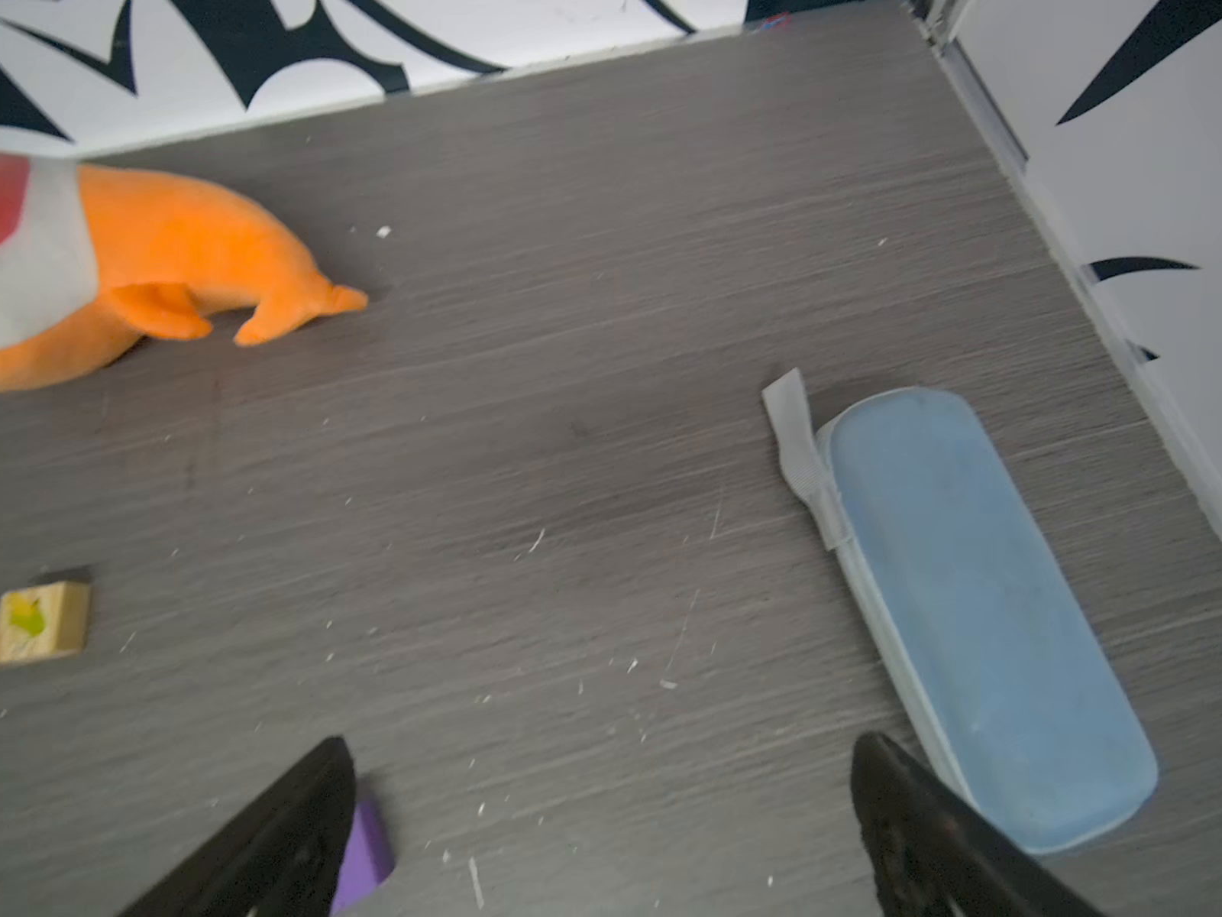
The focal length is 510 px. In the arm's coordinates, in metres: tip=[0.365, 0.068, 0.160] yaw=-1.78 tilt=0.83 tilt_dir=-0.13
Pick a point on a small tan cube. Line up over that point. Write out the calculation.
Small tan cube: at (40, 623)
Where the gripper would land: (630, 703)
Error right in the image ~ -0.275 m
Error up in the image ~ 0.036 m
Image right, in the arm's axes = (cos(yaw), sin(yaw)) = (cos(-1.78), sin(-1.78)) = (-0.208, -0.978)
Image up, in the arm's axes = (-sin(yaw), cos(yaw)) = (0.978, -0.208)
Move = error right * image right + error up * image up = -0.275 * (-0.208, -0.978) + 0.036 * (0.978, -0.208) = (0.092, 0.261) m
Goal = tip + move = (0.365, 0.068) + (0.092, 0.261) = (0.457, 0.329) m
Distance to move = sqrt(0.092**2 + 0.261**2) = 0.277 m
Lined up before moving (within 0.02 m)? 0.277 >= 0.02, so no
